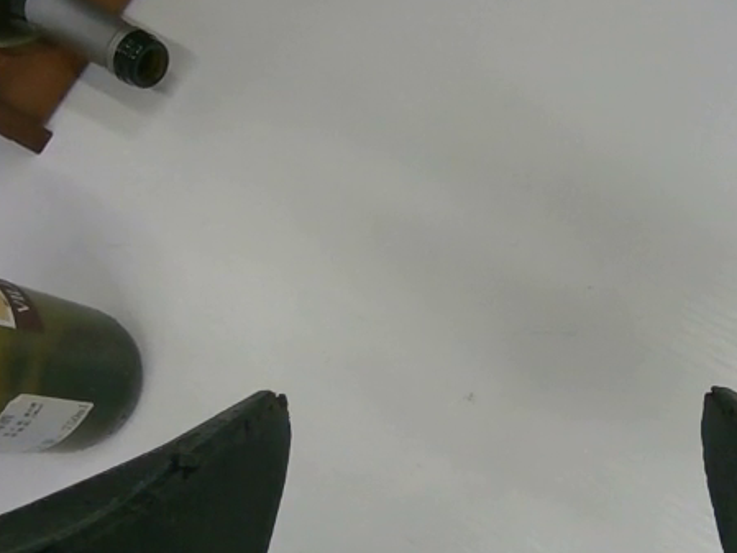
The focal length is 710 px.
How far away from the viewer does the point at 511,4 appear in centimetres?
37.3

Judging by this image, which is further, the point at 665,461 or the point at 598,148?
the point at 598,148

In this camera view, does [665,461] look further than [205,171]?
No

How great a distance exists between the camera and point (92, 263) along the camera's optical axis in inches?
16.23

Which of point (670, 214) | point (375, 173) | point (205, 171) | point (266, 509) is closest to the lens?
point (266, 509)

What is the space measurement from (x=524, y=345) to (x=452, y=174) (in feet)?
0.311

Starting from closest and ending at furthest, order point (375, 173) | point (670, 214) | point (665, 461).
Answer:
point (665, 461), point (670, 214), point (375, 173)

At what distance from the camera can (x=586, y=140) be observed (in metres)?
0.340

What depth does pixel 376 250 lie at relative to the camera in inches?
14.23

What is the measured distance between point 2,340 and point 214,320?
0.330 ft

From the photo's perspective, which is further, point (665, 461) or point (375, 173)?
point (375, 173)

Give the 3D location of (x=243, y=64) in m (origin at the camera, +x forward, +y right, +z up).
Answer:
(0.415, -0.066, 0.116)

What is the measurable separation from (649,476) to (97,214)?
31.9 centimetres

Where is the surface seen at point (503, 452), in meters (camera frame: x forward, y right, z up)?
(0.316, 0.061, -0.080)

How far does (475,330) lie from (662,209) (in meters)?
0.106

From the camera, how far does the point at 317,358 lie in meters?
0.357

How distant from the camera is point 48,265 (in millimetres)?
421

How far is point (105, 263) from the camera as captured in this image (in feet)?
1.344

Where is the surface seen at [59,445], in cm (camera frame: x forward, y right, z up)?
(35.2, -13.9, -7.8)

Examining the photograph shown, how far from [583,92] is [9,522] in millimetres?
321

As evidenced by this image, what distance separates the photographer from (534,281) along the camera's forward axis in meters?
0.331

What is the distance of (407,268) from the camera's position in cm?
35.3
